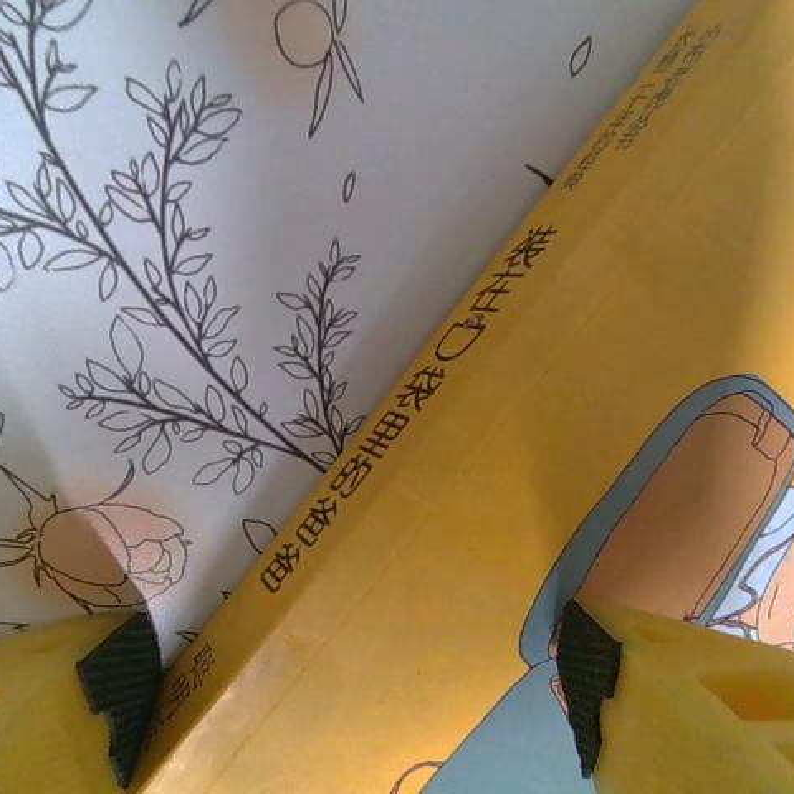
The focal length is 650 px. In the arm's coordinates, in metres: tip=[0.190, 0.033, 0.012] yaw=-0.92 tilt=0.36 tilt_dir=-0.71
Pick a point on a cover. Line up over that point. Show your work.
Cover: pixel (551, 381)
Going straight down, the gripper lands at: (353, 633)
Error right in the picture ≈ 0.024 m
Error up in the picture ≈ 0.038 m
Picture right, in the arm's axes = (cos(yaw), sin(yaw)) = (cos(-0.92), sin(-0.92)) = (0.606, -0.796)
Picture up, in the arm's axes = (-sin(yaw), cos(yaw)) = (0.796, 0.606)
Move = error right × picture right + error up × picture up = 0.024 × (0.606, -0.796) + 0.038 × (0.796, 0.606) = (0.045, 0.004) m
Target = tip + move = (0.190, 0.033) + (0.045, 0.004) = (0.235, 0.037) m
Length of the move = √(0.045² + 0.004²) = 0.045 m
Lined up before the move (within 0.02 m)? 0.045 ≥ 0.02, so no
